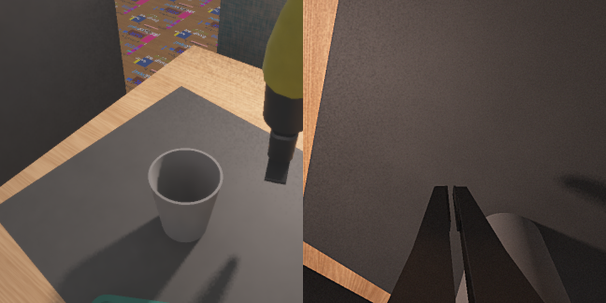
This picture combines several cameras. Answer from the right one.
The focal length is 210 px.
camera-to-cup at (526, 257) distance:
0.149 m
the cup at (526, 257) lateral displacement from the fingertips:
right by 0.058 m
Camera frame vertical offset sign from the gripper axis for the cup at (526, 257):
down
